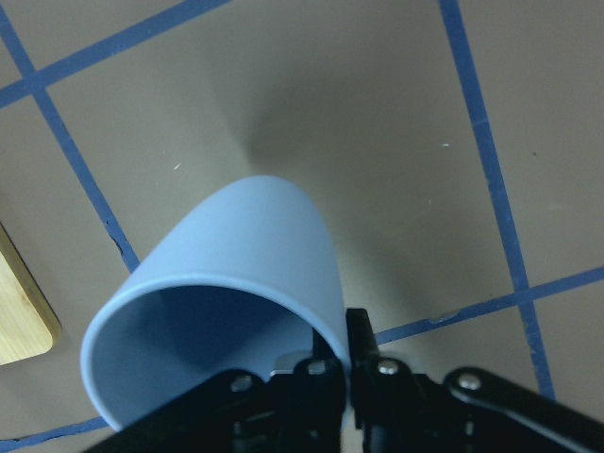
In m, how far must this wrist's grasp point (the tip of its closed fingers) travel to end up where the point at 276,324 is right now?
0.042

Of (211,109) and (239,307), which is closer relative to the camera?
(239,307)

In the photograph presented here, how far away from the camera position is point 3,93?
0.262 m

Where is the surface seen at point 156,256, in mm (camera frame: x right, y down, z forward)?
(-46, 9, 132)

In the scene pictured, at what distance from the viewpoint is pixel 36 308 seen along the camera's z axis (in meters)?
0.302

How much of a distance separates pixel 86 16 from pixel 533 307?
12.90 inches

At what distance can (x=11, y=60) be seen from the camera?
256mm

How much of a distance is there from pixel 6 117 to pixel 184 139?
11.0cm

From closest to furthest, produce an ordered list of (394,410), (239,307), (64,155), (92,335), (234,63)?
(394,410) < (92,335) < (239,307) < (234,63) < (64,155)

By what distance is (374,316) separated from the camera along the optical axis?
0.303 metres

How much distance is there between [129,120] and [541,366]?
0.319m

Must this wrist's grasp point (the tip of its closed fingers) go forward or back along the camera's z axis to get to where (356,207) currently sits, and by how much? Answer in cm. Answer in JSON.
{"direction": "forward", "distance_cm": 11.7}

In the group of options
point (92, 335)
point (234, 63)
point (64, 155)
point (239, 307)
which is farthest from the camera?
point (64, 155)

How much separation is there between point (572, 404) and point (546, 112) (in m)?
0.215

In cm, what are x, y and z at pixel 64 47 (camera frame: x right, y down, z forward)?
(-14.1, -10.2, 25.2)

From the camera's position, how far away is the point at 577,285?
288 mm

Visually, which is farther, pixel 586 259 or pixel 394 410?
pixel 586 259

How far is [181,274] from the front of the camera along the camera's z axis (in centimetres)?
11.3

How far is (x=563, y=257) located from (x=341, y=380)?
227 millimetres

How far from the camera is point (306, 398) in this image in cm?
9.9

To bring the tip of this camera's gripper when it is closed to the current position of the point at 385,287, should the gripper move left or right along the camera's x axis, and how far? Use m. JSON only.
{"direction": "right", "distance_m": 0.039}

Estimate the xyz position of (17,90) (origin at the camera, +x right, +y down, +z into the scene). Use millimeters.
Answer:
(-174, -80, 261)

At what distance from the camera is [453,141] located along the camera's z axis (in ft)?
0.852

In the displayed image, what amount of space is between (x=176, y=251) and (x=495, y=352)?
26.0 centimetres

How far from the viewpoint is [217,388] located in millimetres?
103

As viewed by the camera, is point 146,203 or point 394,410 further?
point 146,203

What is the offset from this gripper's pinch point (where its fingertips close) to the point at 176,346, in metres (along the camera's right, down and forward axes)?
(-0.062, 0.008, 0.008)
